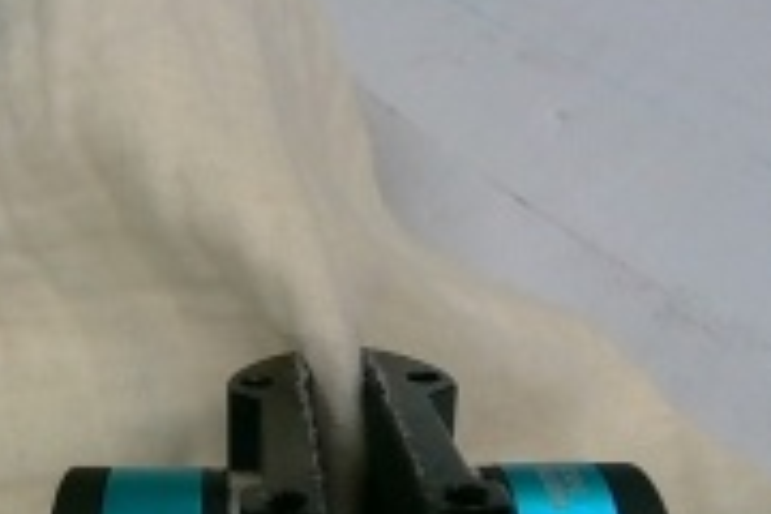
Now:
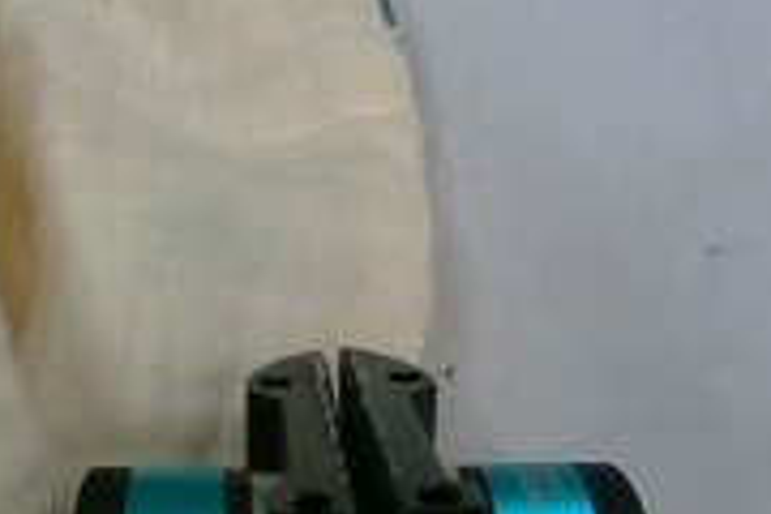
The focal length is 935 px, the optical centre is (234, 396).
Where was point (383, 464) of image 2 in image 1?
on the gripper
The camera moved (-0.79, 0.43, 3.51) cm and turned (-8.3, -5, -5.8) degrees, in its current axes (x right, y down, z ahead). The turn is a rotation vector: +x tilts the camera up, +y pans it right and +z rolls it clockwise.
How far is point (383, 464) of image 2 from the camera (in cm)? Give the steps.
Match in image 1: it moves with the camera, so can't triangulate
Depth by eye ≈ 8.5 cm
